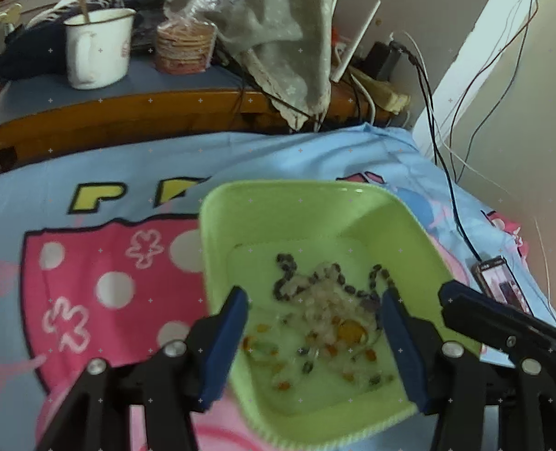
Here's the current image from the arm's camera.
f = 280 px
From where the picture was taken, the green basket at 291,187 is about 20.8 centimeters away.
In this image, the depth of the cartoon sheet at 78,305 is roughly 15.4 centimeters.
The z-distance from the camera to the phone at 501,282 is 25.8 centimeters.
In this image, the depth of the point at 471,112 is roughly 44.4 centimeters.
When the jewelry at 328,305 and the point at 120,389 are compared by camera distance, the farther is the jewelry at 328,305.
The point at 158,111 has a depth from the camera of 29.7 centimeters.
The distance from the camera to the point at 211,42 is 30.7 centimeters.
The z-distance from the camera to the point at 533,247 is 37.2 centimeters.
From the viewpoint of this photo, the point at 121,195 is 22.8 centimeters away.
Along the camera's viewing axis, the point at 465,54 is 33.2 centimeters out.
